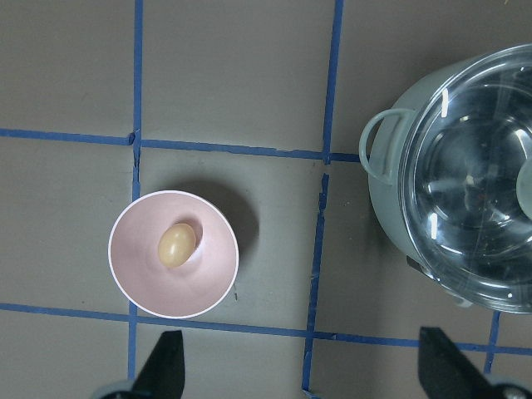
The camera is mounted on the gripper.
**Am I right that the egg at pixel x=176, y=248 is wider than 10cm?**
nope

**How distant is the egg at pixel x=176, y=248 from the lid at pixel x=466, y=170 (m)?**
0.354m

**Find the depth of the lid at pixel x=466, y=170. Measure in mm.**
443mm

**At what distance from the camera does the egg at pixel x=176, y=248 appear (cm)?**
47.3cm

